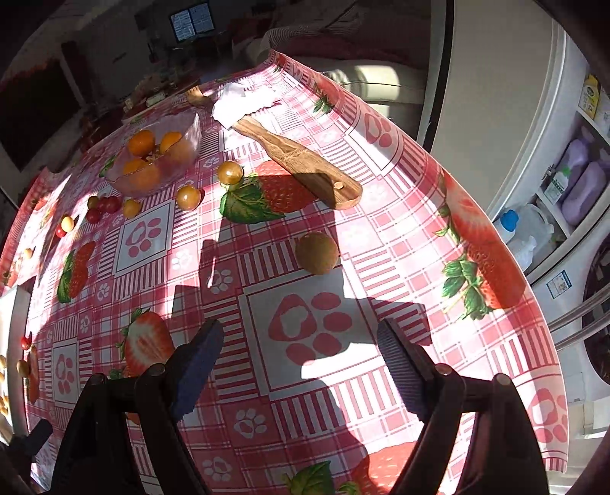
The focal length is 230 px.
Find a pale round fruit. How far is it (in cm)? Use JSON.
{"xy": [316, 251], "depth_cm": 13.2}
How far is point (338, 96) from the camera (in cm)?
20.3
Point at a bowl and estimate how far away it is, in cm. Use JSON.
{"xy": [172, 164], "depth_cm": 18.8}
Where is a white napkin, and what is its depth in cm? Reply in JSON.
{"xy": [236, 102], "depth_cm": 24.1}
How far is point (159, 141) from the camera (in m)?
0.234
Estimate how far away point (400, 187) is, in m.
0.155
